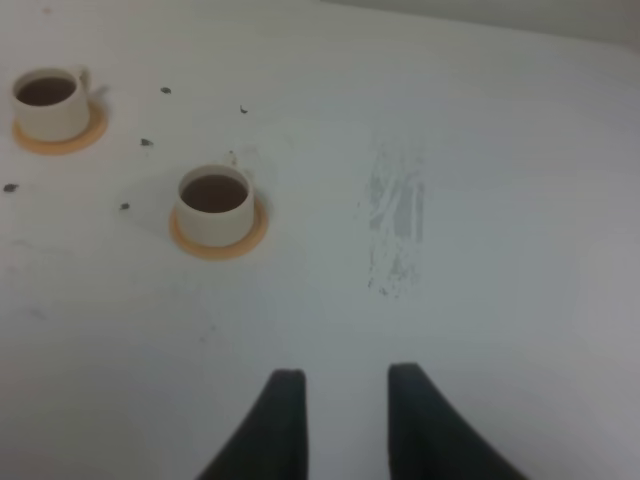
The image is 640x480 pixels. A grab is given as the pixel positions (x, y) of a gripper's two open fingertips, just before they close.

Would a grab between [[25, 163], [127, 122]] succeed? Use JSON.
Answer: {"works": false, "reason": "slips"}

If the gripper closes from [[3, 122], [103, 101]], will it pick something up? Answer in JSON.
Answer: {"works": true}

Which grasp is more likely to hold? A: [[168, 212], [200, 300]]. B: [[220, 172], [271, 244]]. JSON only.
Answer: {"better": "B", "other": "slips"}

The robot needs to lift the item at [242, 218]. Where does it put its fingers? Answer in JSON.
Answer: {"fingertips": [[163, 218], [267, 212]]}

